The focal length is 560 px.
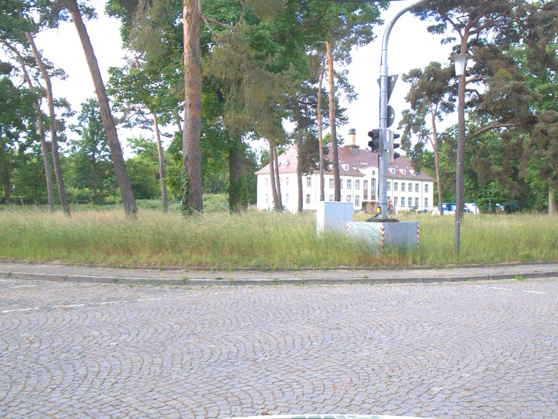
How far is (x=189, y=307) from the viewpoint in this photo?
29.1 ft

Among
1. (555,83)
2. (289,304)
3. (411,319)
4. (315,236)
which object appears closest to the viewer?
(411,319)

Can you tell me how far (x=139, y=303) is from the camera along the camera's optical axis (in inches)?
369

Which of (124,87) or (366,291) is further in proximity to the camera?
(124,87)

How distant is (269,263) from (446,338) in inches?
295

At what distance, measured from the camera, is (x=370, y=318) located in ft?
25.9

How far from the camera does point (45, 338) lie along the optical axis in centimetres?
677

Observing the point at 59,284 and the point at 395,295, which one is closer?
the point at 395,295

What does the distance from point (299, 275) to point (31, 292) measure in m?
5.62

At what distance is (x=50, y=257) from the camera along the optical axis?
47.3ft

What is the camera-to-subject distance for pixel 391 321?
775 cm

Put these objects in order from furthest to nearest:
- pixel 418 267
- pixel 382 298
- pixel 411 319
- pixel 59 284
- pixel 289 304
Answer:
pixel 418 267 → pixel 59 284 → pixel 382 298 → pixel 289 304 → pixel 411 319

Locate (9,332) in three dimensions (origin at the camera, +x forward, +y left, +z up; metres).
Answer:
(7.03, 3.28, -1.42)

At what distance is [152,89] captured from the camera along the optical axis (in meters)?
26.6

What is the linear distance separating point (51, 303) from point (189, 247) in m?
5.23

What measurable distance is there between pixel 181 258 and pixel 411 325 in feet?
25.2

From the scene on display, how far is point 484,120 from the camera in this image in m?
31.6

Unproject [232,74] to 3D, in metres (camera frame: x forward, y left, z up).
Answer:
(14.80, 1.22, 3.37)

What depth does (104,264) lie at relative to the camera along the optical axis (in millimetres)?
13915

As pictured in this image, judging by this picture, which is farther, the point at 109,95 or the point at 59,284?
the point at 109,95

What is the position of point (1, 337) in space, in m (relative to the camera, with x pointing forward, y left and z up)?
(6.80, 3.26, -1.43)

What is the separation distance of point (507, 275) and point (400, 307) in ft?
18.4

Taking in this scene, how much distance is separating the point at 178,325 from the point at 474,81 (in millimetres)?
26309
